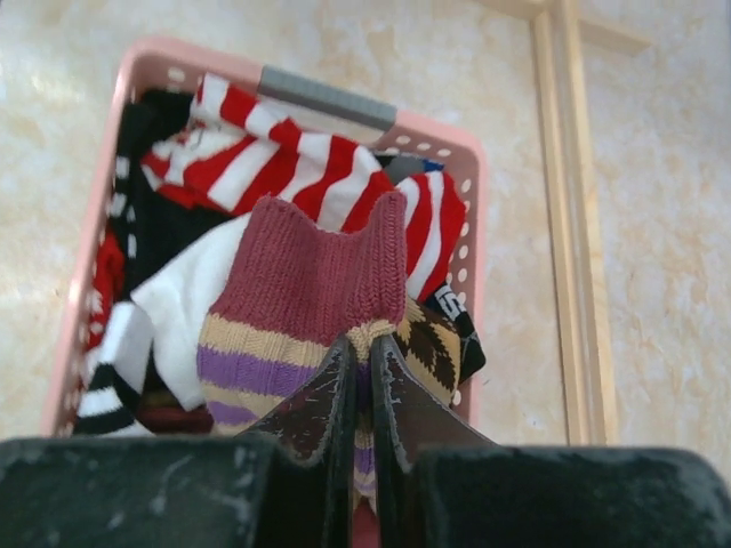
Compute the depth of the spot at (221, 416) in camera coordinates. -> About 15.6cm.
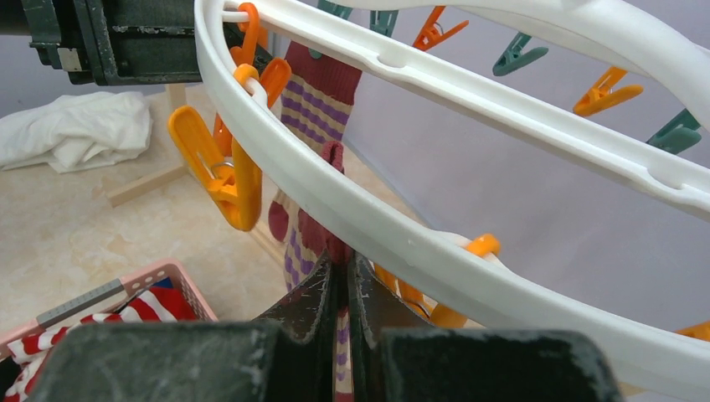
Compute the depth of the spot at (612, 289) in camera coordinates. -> About 50.3cm.
